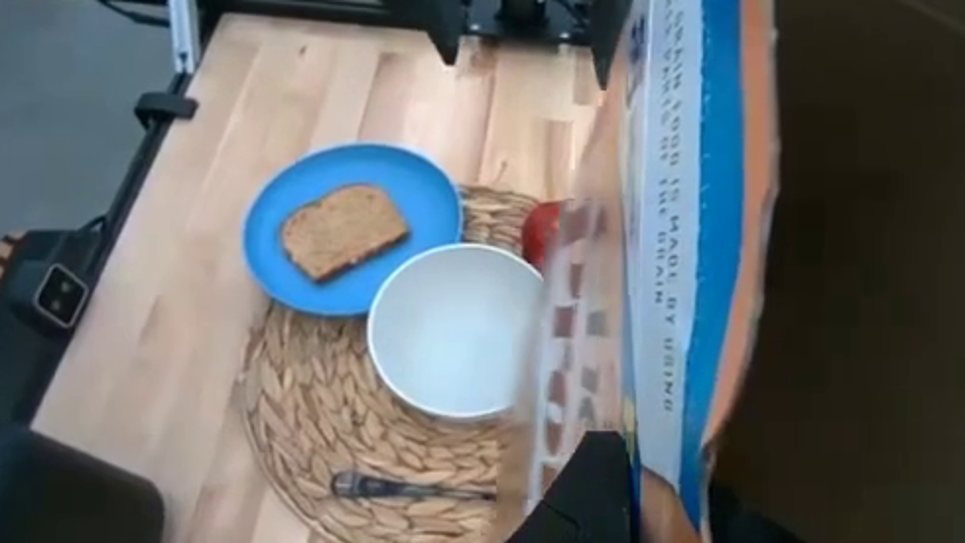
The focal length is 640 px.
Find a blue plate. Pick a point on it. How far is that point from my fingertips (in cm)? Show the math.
Where the fingertips would meet: at (631, 447), depth: about 10.9 cm
Blue plate: at (385, 166), depth: about 64.7 cm
Forward = object depth - fingertip depth = 64.7 - 10.9 = 53.8 cm
Right of the fingertips: about -19.7 cm
Down from the fingertips: about -19.3 cm
Total distance = sqrt(forward^2 + right^2 + down^2) = sqrt(53.8^2 + (-19.7)^2 + (-19.3)^2) = 60.5 cm
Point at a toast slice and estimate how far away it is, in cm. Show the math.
Position in the image: (345, 227)
Edges: (291, 257), (392, 201)
Size in pixels = sqrt((392 - 291)^2 + (257 - 201)^2) = 115 px
Actual size: about 11.0 cm
Depth = focal length * actual size / size in pixels = 640 * 11.0 / 115 = 61.2 cm
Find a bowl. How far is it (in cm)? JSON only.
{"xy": [450, 321], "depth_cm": 54.9}
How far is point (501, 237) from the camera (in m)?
0.64
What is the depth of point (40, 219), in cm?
156.4
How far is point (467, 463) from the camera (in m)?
0.53
